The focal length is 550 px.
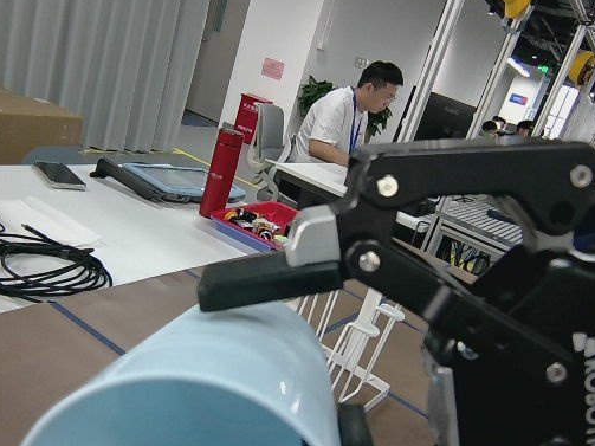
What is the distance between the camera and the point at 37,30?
3.51 meters

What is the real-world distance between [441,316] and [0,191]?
1198mm

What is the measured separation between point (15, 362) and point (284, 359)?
0.51 meters

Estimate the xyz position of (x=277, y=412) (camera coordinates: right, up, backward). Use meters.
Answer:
(-0.004, -0.041, -0.119)

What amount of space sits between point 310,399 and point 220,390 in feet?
0.23

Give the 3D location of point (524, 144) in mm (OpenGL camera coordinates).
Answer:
(57, 20, -138)

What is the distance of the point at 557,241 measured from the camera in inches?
5.74

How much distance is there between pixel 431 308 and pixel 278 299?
0.04 m

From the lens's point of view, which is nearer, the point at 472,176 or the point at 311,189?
the point at 472,176

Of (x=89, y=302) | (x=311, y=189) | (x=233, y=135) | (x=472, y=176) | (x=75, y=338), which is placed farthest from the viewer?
(x=311, y=189)

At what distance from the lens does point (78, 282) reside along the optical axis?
884 mm

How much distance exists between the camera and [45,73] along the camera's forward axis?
3.66 metres

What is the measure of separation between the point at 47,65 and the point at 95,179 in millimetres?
2683

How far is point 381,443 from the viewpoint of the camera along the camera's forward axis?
60.8cm

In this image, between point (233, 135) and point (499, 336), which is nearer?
point (499, 336)

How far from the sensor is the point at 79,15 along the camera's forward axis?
3674 millimetres

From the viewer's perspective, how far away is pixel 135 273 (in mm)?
980

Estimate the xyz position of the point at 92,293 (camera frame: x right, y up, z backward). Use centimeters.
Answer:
(-27.0, -9.4, -72.3)

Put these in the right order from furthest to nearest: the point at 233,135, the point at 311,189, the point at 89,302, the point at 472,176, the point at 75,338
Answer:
the point at 311,189
the point at 233,135
the point at 89,302
the point at 75,338
the point at 472,176

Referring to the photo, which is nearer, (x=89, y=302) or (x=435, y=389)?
(x=435, y=389)

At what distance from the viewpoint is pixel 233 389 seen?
122 mm

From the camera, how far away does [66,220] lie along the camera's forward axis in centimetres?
109.9

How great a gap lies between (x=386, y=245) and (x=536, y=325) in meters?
0.05
